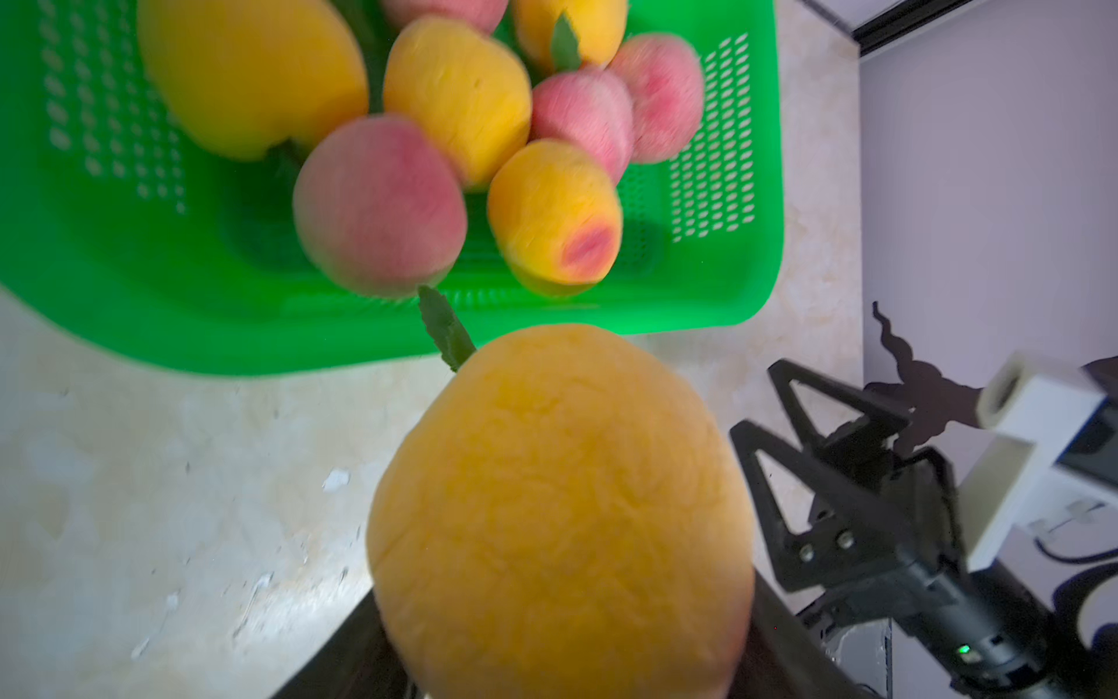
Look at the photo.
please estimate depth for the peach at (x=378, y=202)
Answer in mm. 150 millimeters.
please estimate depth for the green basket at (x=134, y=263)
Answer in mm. 122 millimeters.
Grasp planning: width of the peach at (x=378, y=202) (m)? 0.07 meters.
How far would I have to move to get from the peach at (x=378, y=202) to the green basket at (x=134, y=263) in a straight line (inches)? 3 inches.
